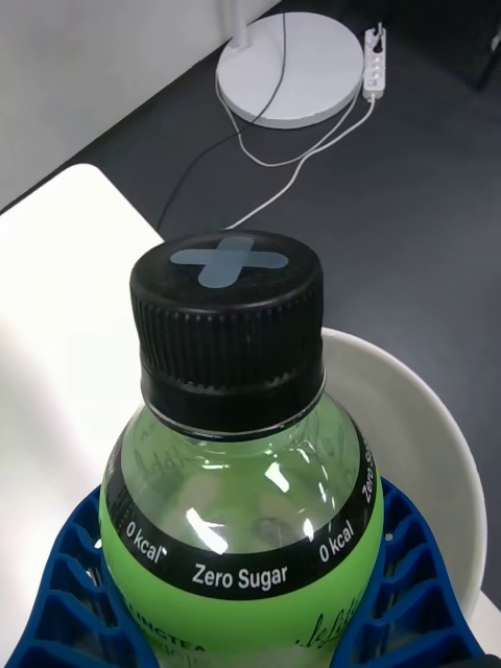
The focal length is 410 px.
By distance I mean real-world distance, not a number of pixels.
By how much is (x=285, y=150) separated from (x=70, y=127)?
81.7cm

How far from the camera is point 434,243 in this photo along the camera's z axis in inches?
52.04

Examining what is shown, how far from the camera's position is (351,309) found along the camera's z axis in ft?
4.20

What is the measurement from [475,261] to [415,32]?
1084 mm

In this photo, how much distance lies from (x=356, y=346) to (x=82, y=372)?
0.39m

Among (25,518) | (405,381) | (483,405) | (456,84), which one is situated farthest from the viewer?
(456,84)

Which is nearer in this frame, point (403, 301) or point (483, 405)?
point (483, 405)

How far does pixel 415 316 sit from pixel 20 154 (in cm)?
148.6

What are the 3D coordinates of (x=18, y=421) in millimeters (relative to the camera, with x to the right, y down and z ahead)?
(-287, 105, 512)

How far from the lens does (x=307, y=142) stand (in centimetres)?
152.2

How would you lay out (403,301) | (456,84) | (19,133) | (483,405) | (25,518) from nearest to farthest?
1. (25,518)
2. (483,405)
3. (403,301)
4. (19,133)
5. (456,84)

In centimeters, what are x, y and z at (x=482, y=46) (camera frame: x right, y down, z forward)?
(93.3, -115.0, 160.1)

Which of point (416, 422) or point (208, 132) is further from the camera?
point (208, 132)

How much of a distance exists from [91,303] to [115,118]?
140.5cm

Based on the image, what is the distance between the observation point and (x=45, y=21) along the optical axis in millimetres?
1251

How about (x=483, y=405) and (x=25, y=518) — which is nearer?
(x=25, y=518)

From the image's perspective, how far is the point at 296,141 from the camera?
152.8 cm

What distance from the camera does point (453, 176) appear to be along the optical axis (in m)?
1.40

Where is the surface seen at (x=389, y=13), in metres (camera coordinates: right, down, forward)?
(0.610, -1.380, 1.722)

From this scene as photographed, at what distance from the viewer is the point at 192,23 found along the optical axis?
158.3 cm

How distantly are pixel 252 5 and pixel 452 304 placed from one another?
4.924ft

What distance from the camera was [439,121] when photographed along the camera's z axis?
1.49 m

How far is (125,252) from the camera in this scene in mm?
577
